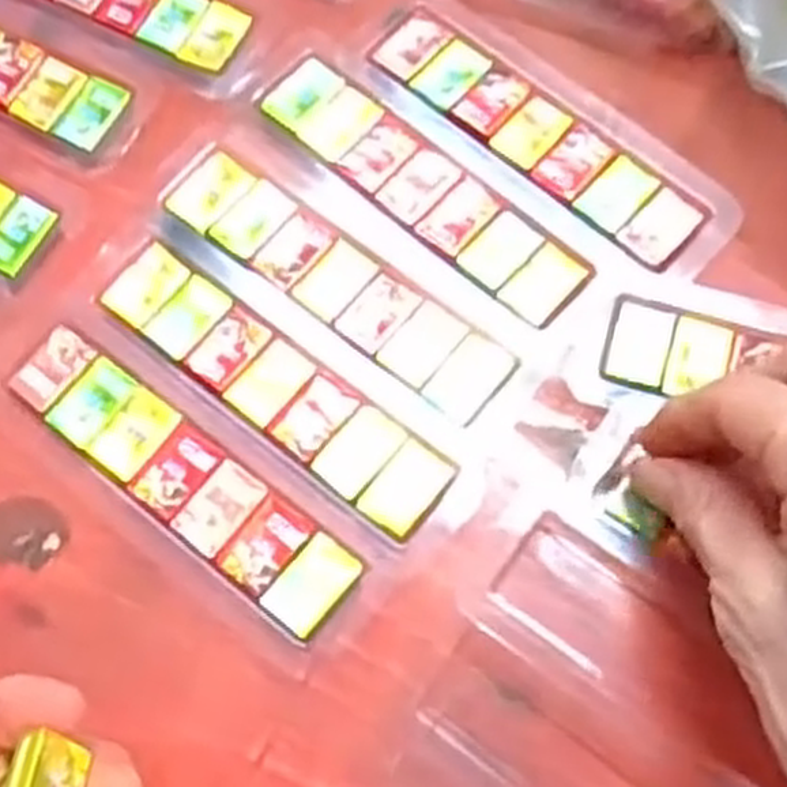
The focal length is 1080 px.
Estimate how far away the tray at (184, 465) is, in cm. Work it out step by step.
Edge pixels: (27, 357), (336, 606)
Actual span ≈ 11.5 cm
Span in pixels = √((336 − 27)² + (606 − 357)²) = 397 px
Depth = focal length × actual span / span in pixels = 1080 × 11.5 / 397 = 31.3 cm
